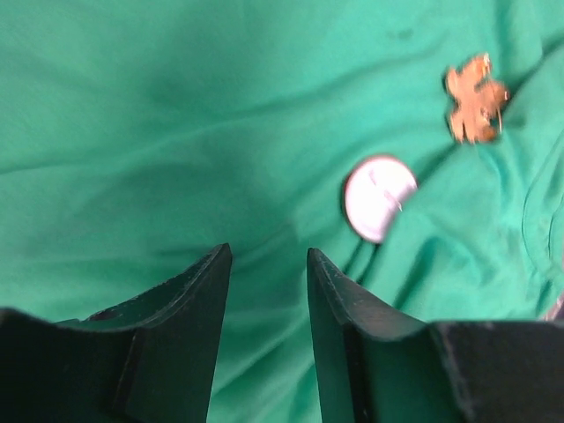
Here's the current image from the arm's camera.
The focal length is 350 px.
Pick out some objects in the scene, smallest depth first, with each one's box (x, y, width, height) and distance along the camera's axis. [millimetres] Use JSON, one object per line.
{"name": "green cloth", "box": [0, 0, 564, 423], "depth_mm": 127}
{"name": "pink round disc", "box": [345, 155, 72, 88], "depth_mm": 169}

